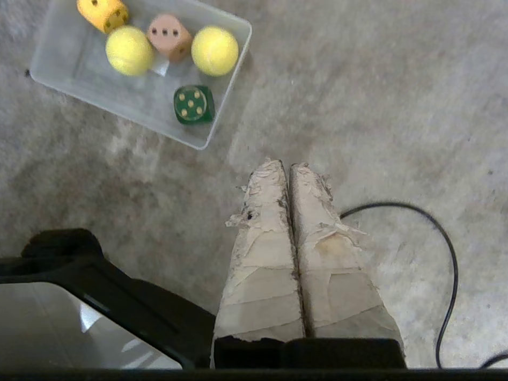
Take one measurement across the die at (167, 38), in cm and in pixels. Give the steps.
Actual span ≈ 4.9 cm
Edges: (156, 49), (183, 26)
Apparent span = √((183 − 156)² + (49 − 26)²) = 35 px
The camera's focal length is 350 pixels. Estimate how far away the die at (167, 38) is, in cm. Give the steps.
Distance = focal length × actual span ÷ apparent span = 350 × 4.9 ÷ 35 = 49.0 cm
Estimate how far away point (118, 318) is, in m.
0.336
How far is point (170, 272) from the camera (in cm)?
57.9
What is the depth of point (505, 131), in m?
0.515
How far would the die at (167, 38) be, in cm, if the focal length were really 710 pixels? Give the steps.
Distance = focal length × actual span ÷ apparent span = 710 × 4.9 ÷ 35 = 99.4 cm
